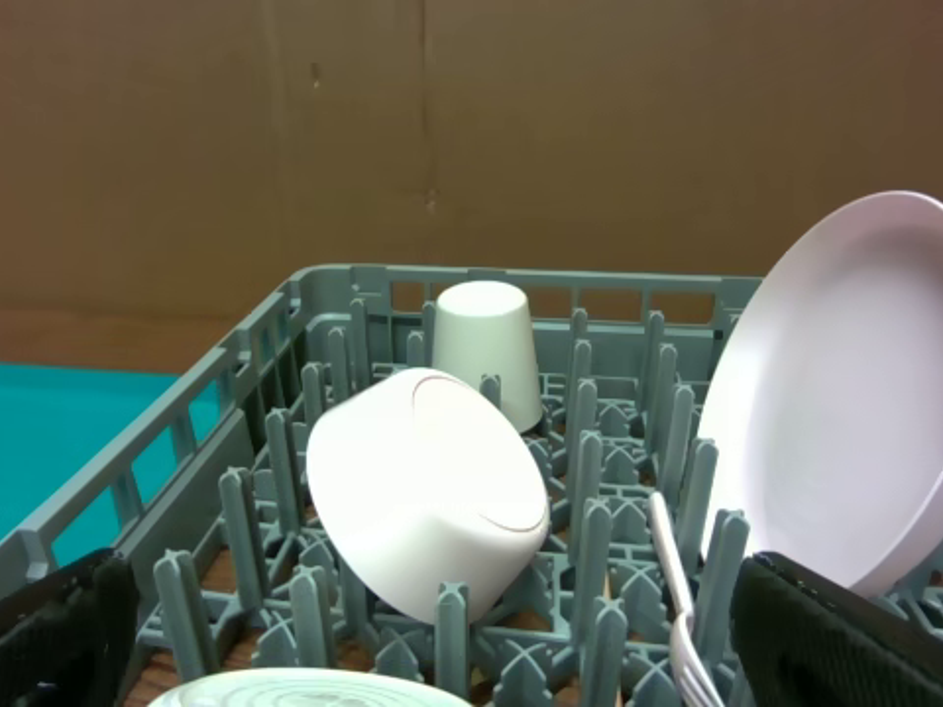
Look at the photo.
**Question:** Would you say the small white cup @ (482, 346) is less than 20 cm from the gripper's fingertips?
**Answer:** no

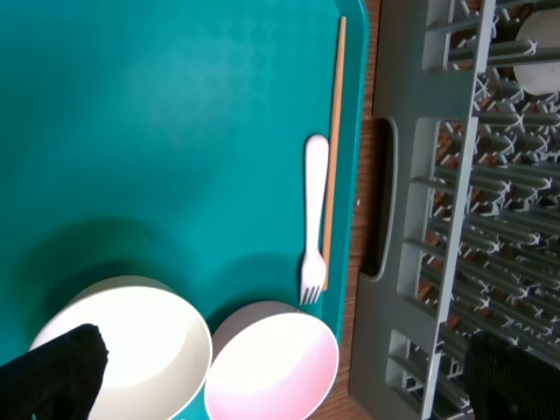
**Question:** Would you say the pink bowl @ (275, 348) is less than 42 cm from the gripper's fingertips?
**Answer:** yes

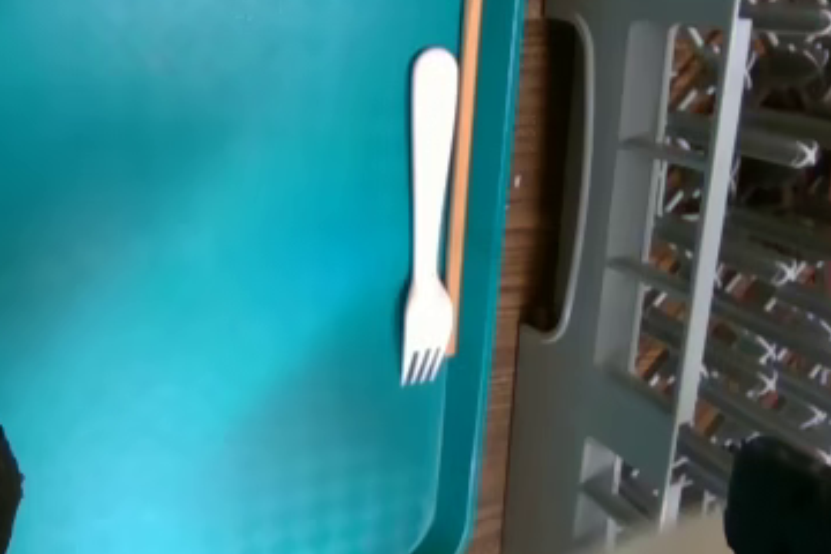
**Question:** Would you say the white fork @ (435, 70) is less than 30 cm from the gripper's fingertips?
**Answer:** yes

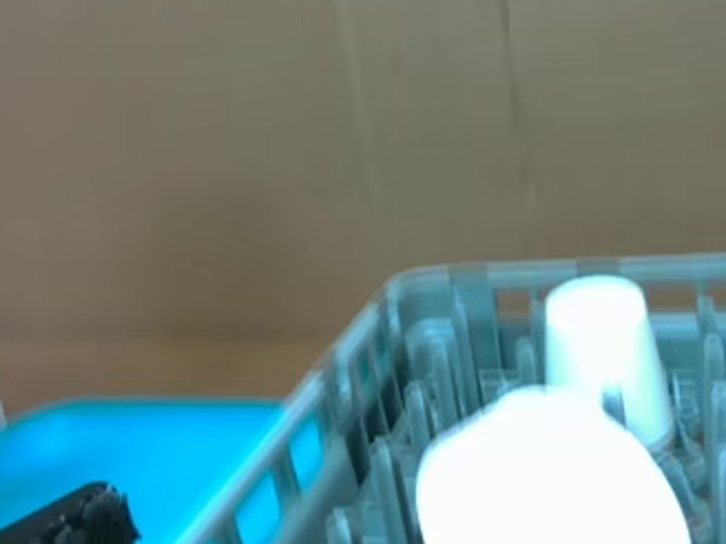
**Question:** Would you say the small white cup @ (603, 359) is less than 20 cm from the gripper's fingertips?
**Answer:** no

